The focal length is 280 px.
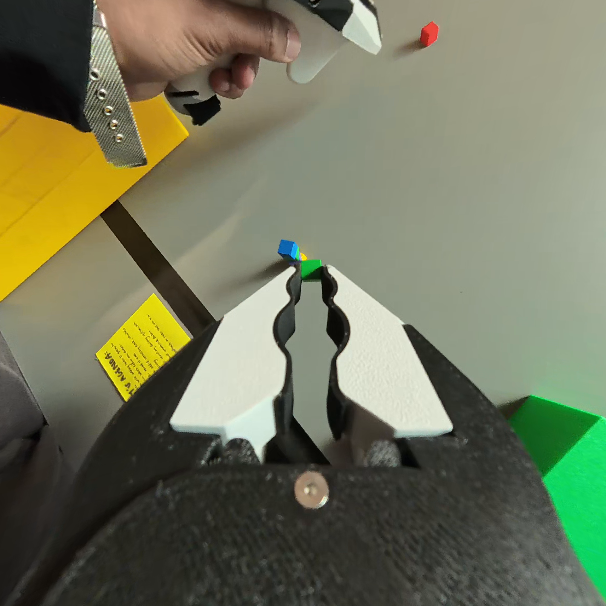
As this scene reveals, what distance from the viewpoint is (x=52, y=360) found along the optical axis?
0.283 m

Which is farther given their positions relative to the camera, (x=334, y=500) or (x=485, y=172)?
(x=485, y=172)

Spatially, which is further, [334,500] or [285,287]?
[285,287]

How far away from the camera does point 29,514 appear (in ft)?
0.730

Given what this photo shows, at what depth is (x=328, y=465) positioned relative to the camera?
20.8cm

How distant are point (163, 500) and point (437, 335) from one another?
0.635 ft

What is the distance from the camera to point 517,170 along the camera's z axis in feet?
0.664

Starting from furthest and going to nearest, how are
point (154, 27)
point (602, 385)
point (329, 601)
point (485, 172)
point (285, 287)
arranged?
point (485, 172) → point (602, 385) → point (154, 27) → point (285, 287) → point (329, 601)

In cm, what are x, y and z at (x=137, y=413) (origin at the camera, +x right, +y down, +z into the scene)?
(-3.8, 2.5, 6.9)

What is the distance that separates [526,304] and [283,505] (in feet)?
0.700

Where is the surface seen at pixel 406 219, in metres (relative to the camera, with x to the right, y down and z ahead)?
(0.082, -0.067, 0.219)

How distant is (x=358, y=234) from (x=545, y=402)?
16.2 centimetres

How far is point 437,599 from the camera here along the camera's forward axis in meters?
0.040

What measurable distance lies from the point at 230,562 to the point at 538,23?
371 millimetres

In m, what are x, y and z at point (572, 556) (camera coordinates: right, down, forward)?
(0.043, 0.041, 0.046)

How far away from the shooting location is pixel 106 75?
0.457 ft

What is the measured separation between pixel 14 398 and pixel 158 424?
29.7cm

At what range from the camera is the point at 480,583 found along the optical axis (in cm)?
4.1

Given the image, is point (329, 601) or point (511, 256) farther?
point (511, 256)

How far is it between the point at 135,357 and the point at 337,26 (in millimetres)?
290

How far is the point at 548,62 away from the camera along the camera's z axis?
0.678ft

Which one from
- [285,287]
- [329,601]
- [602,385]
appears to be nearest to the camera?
[329,601]

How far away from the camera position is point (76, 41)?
128 millimetres
